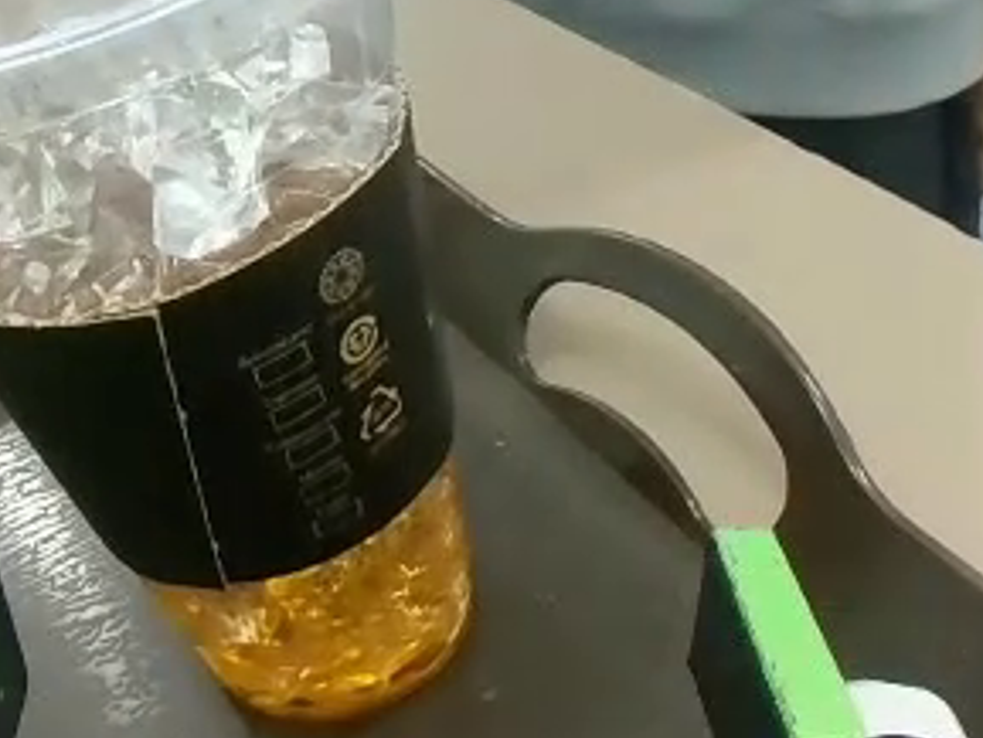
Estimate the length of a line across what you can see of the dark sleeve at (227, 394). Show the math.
Physical size ≈ 6.2 cm
Endpoints: (48, 465), (431, 314)
Apparent size = √((431 - 48)² + (465 - 314)²) = 412 px
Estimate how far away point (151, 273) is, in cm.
14.6
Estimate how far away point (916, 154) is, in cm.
57.9
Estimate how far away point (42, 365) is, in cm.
15.4
